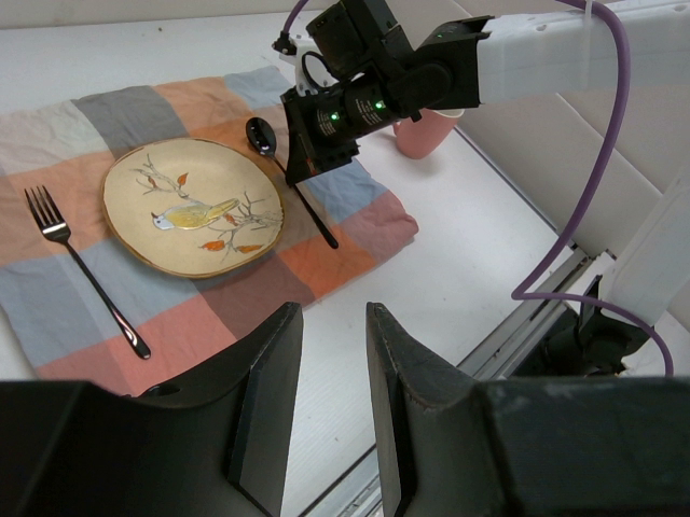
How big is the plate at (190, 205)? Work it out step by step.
Physical size ≈ 19.4 cm
Edges: (109, 224), (276, 190)
Size in pixels = √((276 - 109)² + (224 - 190)²) = 170 px
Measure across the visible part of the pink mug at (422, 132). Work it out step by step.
Physical size ≈ 11.6 cm
Edges: (397, 146), (463, 112)
Size in pixels = √((463 - 397)² + (146 - 112)²) = 74 px
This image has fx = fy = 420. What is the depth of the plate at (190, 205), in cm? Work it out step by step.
Depth = focal length · physical size / size in pixels = 420 · 19.4 / 170 = 47.9 cm
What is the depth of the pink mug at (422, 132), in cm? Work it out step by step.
Depth = focal length · physical size / size in pixels = 420 · 11.6 / 74 = 65.8 cm
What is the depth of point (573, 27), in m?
0.307
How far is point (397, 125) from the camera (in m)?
0.700
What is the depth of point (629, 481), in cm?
2.9
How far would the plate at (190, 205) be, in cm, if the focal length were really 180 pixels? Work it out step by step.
Depth = focal length · physical size / size in pixels = 180 · 19.4 / 170 = 20.5 cm
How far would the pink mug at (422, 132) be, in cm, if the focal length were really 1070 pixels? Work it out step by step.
Depth = focal length · physical size / size in pixels = 1070 · 11.6 / 74 = 167.7 cm
